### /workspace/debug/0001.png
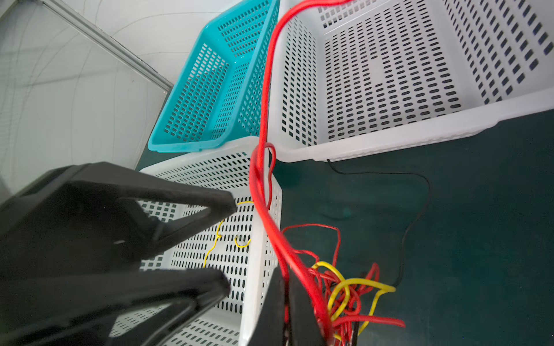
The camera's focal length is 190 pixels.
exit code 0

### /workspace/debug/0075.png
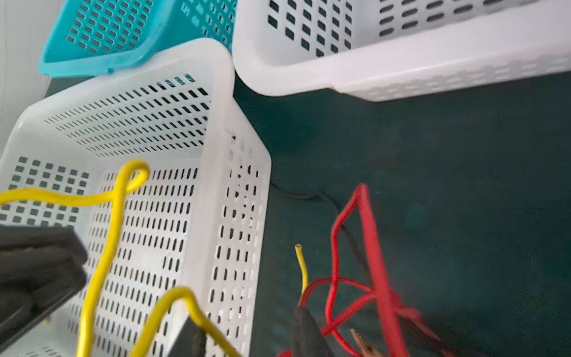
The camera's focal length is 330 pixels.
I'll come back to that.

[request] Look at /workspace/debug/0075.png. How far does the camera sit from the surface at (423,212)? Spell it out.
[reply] Twenty-one centimetres.
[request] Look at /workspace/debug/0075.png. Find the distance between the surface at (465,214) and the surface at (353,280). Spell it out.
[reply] Seven centimetres.
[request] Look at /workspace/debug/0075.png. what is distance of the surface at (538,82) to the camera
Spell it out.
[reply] Nineteen centimetres.
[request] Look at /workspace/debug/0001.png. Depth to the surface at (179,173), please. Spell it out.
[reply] Thirty-seven centimetres.
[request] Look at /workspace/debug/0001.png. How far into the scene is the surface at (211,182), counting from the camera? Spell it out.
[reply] Thirty-seven centimetres.
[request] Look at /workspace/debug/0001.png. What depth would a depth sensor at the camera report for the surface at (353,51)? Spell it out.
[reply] Thirty-five centimetres.
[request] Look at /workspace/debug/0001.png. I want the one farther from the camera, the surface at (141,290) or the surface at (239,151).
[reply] The surface at (239,151).
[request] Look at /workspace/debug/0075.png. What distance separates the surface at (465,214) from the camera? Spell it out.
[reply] Twenty centimetres.
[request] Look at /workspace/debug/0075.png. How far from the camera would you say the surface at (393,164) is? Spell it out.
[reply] Twenty-two centimetres.
